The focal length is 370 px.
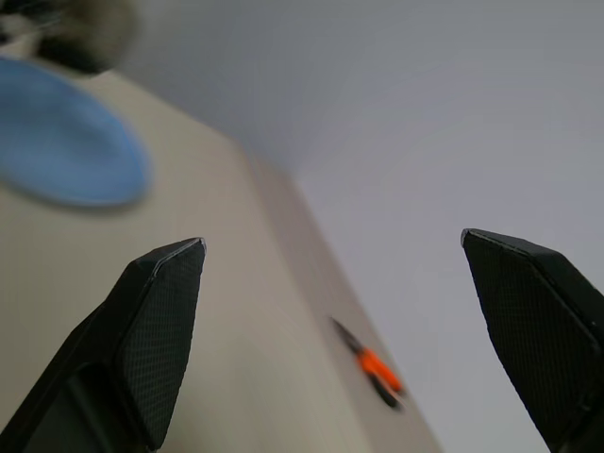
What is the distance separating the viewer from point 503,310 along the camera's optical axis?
3.24 inches

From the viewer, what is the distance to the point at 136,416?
2.46 inches

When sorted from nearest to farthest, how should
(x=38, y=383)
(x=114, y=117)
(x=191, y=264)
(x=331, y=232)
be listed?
(x=38, y=383), (x=191, y=264), (x=114, y=117), (x=331, y=232)

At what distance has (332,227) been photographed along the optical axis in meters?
0.759

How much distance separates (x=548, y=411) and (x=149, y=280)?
0.078 m

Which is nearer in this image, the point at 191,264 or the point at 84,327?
the point at 84,327

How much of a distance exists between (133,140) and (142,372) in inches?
18.49

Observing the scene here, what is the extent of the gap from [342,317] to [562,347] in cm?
57.4

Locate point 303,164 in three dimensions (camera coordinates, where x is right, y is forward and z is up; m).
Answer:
(0.013, 0.831, 0.138)

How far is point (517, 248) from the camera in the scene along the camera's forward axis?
77 millimetres

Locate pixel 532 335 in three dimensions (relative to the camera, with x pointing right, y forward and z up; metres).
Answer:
(0.046, 0.072, -0.021)

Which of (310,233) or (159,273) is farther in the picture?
(310,233)

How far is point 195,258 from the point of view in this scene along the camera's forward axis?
0.315 ft

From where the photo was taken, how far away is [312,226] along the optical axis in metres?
0.785

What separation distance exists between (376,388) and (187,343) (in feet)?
1.687

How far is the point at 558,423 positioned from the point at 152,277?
0.255ft

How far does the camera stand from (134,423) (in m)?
0.063

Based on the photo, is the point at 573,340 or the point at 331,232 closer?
the point at 573,340

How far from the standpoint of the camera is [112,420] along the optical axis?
0.061 m

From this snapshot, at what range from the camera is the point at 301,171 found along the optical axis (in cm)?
83.1

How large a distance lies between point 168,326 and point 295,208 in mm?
743

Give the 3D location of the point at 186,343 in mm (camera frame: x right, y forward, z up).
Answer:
(-26, 86, -27)

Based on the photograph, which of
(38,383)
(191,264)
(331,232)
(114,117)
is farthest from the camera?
(331,232)
